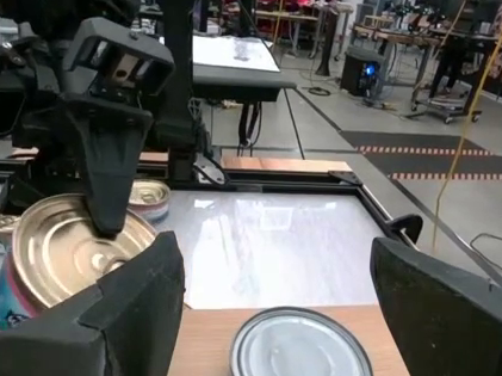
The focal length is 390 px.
Q: Gripper's trailing side when heading for the gold lid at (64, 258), camera view: right or left?
A: right
Q: Would the gold lid have to move leftward in the picture to reach its centre?
A: no
